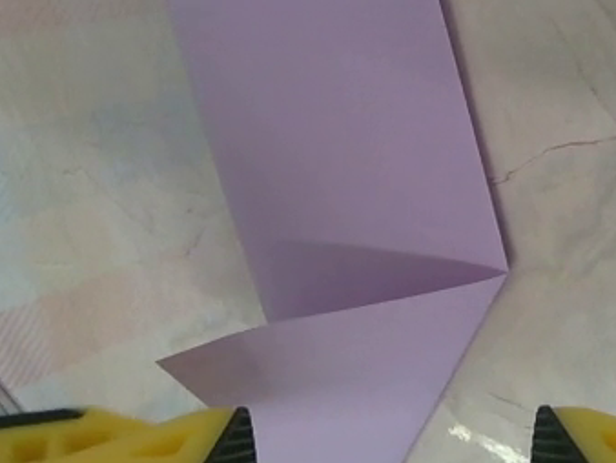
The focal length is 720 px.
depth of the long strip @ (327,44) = 16.0 cm
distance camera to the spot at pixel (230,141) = 20.8 cm
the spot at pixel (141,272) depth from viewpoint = 29.8 cm
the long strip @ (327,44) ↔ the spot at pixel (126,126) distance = 12.4 cm
